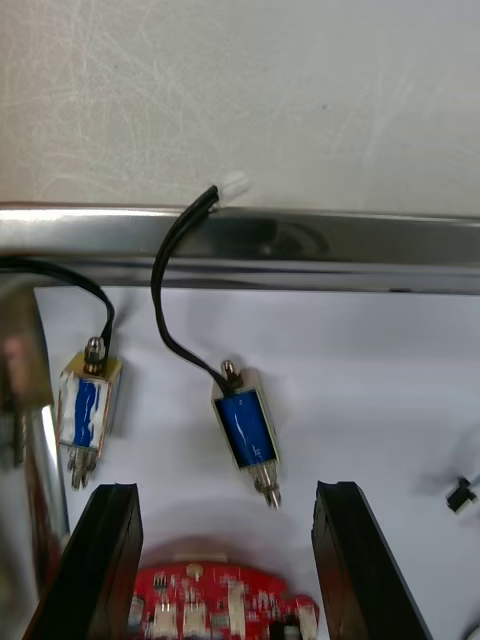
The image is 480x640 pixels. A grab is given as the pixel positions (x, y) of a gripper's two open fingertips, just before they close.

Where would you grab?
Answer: [[202, 455], [307, 413]]

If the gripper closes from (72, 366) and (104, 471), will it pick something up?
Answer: No

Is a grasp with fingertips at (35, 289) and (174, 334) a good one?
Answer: No

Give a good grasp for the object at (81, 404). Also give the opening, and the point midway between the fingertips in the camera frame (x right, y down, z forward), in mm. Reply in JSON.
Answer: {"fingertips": [[32, 403], [145, 427]], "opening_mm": 39, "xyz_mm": [-48, 36, 133]}

